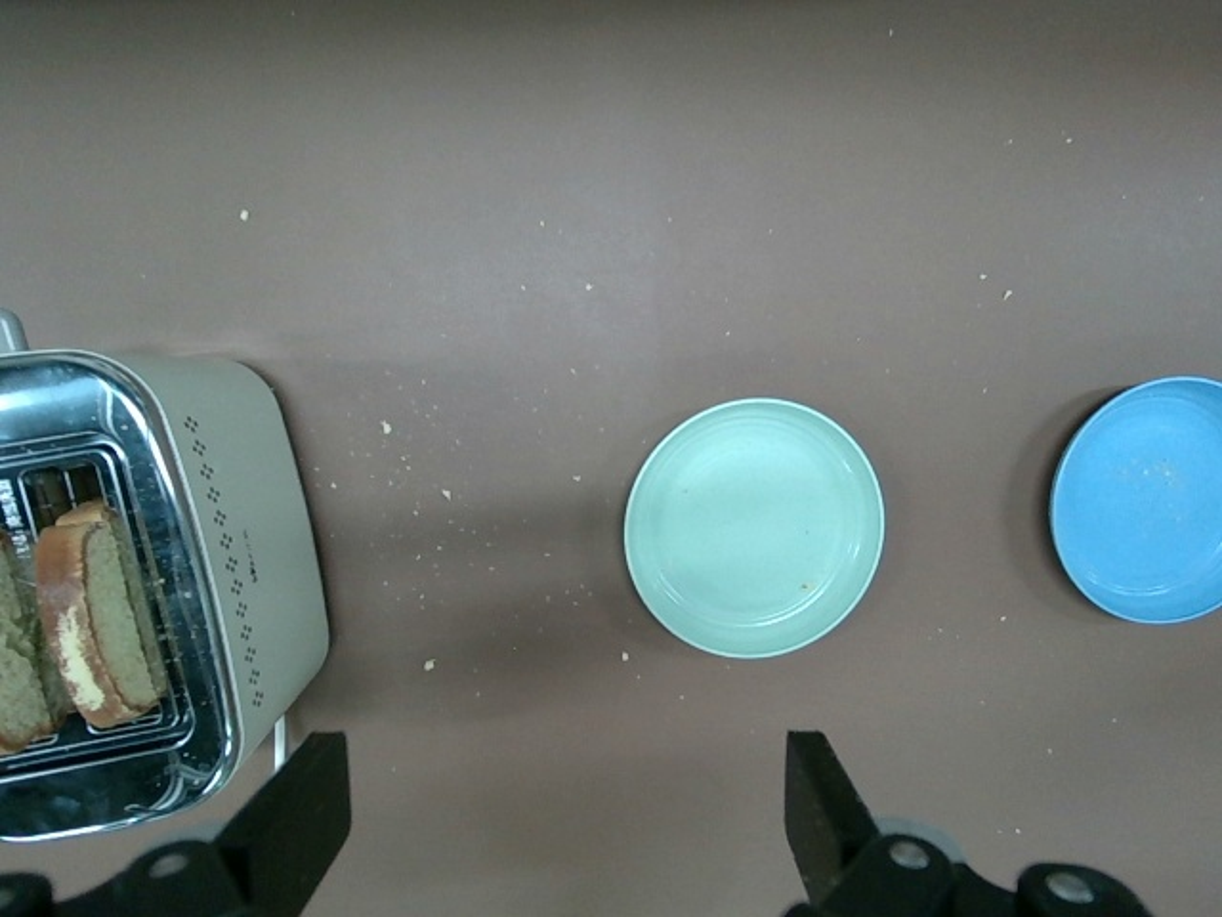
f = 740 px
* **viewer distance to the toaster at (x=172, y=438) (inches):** 14.7
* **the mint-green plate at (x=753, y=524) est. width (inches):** 7.8
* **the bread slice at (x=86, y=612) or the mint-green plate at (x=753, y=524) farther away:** mint-green plate
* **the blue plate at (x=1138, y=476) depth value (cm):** 58.9
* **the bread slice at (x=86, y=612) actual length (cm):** 9.4
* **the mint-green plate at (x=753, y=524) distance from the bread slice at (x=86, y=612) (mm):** 421
